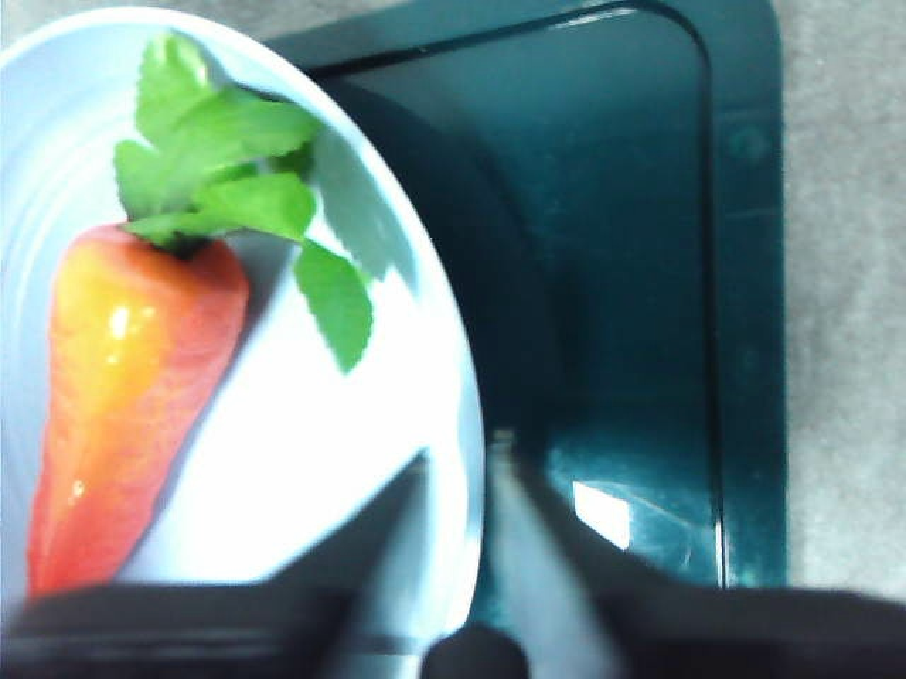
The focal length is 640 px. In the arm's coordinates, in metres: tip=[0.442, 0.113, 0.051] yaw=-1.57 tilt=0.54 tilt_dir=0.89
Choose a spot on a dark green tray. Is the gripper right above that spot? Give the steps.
Dark green tray: at (602, 137)
Where the gripper would land: (469, 490)
Gap right in the image ≈ 0.019 m
Gap up in the image ≈ 0.070 m
Image right, in the arm's axes = (cos(yaw), sin(yaw)) = (cos(-1.57), sin(-1.57)) = (0.001, -1.000)
Image up, in the arm's axes = (-sin(yaw), cos(yaw)) = (1.000, 0.001)
Move = gap right * image right + gap up * image up = 0.019 * (0.001, -1.000) + 0.070 * (1.000, 0.001) = (0.070, -0.019) m
New position = tip + move = (0.442, 0.113) + (0.070, -0.019) = (0.512, 0.094) m
Length of the move = sqrt(0.070^2 + (-0.019)^2) = 0.073 m
Lined up (within 0.02 m)? 0.073 >= 0.02, so no
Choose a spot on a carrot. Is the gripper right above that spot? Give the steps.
Carrot: at (146, 321)
Where the gripper would land: (469, 490)
Gap right in the image ≈ -0.069 m
Gap up in the image ≈ 0.031 m
Image right, in the arm's axes = (cos(yaw), sin(yaw)) = (cos(-1.57), sin(-1.57)) = (0.001, -1.000)
Image up, in the arm's axes = (-sin(yaw), cos(yaw)) = (1.000, 0.001)
Move = gap right * image right + gap up * image up = -0.069 * (0.001, -1.000) + 0.031 * (1.000, 0.001) = (0.031, 0.069) m
New position = tip + move = (0.442, 0.113) + (0.031, 0.069) = (0.473, 0.182) m
Length of the move = sqrt(0.031^2 + 0.069^2) = 0.076 m
Lined up (within 0.02 m)? 0.076 >= 0.02, so no
